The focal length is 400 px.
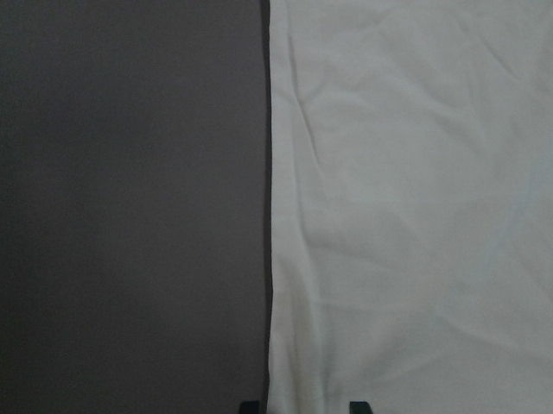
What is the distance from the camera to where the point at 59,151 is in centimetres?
17.6

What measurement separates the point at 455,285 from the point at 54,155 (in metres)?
0.18

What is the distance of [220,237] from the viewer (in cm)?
17.3

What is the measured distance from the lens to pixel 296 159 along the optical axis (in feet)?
0.59

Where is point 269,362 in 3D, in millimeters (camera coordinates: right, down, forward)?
(-3, 63, 165)

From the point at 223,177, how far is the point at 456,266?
0.11 meters

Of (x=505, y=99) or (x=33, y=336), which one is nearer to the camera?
(x=33, y=336)

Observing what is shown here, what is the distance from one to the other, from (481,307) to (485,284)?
0.01 metres

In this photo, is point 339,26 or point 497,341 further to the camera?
point 339,26

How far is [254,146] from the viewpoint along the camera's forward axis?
18.2cm

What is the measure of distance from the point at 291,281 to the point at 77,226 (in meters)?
0.09

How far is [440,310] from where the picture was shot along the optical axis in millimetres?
173

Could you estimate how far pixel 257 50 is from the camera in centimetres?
19.0

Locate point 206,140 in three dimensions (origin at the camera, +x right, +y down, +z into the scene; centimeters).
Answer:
(-3.1, -3.1, 18.0)

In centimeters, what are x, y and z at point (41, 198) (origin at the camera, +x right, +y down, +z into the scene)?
(-10.0, -0.5, 17.1)

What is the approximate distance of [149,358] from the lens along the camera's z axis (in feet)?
0.53

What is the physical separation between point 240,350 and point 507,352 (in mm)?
114

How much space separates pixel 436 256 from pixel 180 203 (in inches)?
4.51

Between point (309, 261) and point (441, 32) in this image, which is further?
point (441, 32)

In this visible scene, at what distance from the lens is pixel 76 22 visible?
0.613ft

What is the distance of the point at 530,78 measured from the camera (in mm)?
194
